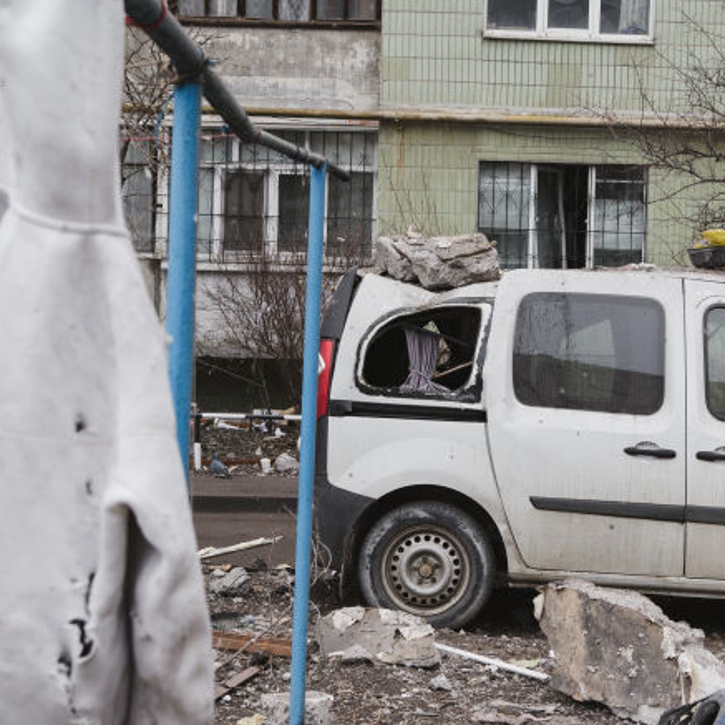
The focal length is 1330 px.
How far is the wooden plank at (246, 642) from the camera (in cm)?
657.4
